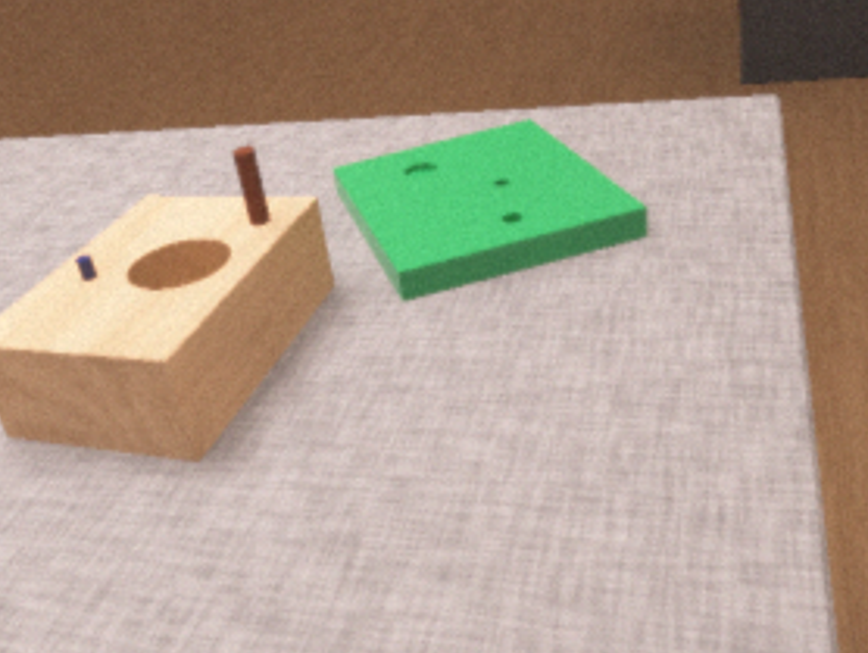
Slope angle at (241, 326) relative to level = 90°
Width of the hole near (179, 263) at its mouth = 41 mm
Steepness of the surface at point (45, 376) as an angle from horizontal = 90°
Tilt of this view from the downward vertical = 59°
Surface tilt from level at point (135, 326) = 0°
